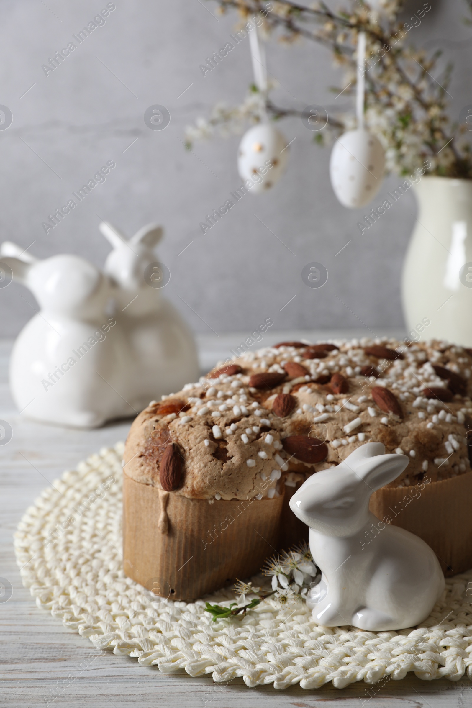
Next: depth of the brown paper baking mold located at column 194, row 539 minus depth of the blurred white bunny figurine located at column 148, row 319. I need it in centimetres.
about -29.6 cm

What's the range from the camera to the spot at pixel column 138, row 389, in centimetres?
about 83.5 cm

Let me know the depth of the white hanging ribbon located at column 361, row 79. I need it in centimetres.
about 71.5 cm

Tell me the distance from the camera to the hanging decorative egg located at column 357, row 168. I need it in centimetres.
about 70.4 cm

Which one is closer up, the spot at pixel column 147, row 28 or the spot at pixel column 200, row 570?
the spot at pixel column 200, row 570

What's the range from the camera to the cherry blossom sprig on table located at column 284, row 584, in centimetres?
about 54.3 cm

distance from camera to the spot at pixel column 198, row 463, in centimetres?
about 54.5 cm

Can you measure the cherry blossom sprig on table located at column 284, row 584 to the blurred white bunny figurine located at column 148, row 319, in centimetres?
about 35.6 cm

